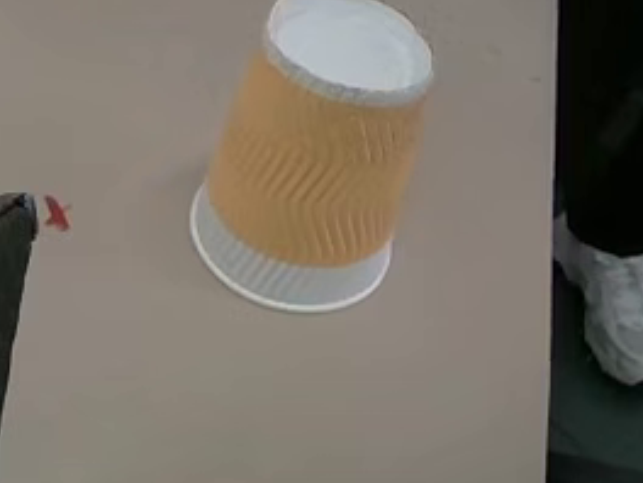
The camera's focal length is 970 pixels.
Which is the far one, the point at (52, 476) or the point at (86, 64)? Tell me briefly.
Looks like the point at (86, 64).
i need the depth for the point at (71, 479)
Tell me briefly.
25.5 cm from the camera.
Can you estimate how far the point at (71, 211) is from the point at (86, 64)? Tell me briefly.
Close to 7.3 cm.
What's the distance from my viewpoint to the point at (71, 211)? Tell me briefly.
Roughly 31.4 cm.
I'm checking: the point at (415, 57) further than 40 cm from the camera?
no
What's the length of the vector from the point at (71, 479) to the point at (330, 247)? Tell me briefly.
Estimated: 10.1 cm.
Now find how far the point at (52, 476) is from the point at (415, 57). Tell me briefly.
Best guess: 15.3 cm.
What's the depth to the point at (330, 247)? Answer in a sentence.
It's 29.9 cm away.
